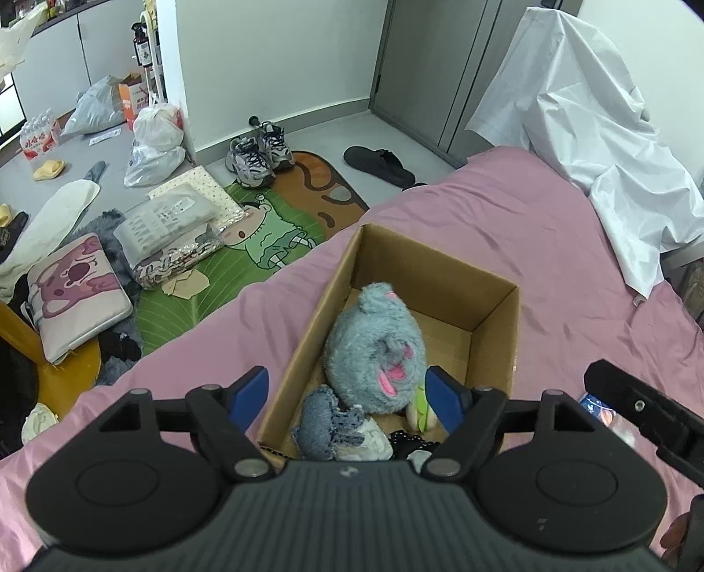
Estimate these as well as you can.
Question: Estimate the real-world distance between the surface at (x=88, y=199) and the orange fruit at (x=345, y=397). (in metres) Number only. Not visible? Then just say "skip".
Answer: skip

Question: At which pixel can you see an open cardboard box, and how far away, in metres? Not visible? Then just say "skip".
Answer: (x=497, y=334), 0.272 m

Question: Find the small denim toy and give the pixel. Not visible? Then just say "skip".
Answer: (x=328, y=422)

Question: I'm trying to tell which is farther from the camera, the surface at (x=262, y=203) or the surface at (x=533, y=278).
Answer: surface at (x=262, y=203)

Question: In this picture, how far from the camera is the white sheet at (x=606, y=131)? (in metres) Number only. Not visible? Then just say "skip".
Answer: 0.546

